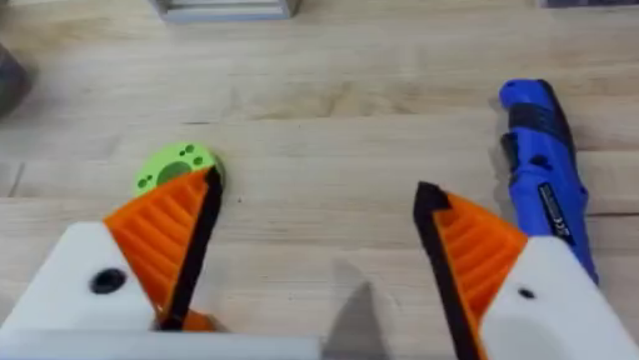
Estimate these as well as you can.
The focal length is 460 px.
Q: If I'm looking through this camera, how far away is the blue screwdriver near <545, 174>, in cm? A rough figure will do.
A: 35 cm
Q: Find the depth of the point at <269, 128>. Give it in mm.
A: 478 mm
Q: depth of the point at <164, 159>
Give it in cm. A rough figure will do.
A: 46 cm
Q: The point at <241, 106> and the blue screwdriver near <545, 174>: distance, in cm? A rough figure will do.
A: 31 cm
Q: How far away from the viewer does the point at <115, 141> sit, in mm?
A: 516 mm
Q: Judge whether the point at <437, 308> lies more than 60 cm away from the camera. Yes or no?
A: No
